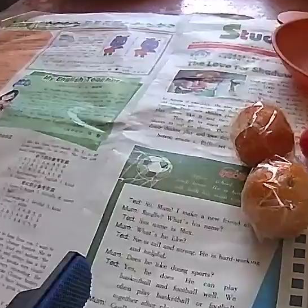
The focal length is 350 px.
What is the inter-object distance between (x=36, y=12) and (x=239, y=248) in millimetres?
404

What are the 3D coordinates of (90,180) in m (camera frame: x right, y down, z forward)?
(-0.042, 0.017, 0.223)

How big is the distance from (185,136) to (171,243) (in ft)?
0.269

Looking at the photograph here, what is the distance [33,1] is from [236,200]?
0.491 m

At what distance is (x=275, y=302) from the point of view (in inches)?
5.93

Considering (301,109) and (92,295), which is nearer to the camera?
(92,295)

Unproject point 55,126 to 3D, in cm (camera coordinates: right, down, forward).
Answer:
(-7.8, -2.2, 26.5)

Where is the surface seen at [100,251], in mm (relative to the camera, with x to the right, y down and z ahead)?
(-31, 53, 187)

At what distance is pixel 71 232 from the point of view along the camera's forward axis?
199 mm

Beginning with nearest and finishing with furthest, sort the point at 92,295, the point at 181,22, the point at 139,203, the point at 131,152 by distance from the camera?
the point at 92,295 < the point at 139,203 < the point at 131,152 < the point at 181,22

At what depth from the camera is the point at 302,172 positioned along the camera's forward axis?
162mm

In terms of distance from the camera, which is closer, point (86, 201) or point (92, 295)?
point (92, 295)

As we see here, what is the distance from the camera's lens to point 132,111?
26.6cm

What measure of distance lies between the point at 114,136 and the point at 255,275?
0.449 ft

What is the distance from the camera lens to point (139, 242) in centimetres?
18.8

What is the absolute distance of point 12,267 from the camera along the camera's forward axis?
0.188m

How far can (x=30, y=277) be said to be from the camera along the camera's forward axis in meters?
0.182

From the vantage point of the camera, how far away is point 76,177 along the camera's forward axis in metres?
0.227

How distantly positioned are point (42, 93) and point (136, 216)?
168 mm

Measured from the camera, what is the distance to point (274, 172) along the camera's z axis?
0.163 meters

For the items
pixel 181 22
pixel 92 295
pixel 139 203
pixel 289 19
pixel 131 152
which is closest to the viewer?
pixel 92 295

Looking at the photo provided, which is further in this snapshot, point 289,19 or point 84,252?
point 289,19

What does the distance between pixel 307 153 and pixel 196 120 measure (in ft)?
0.276
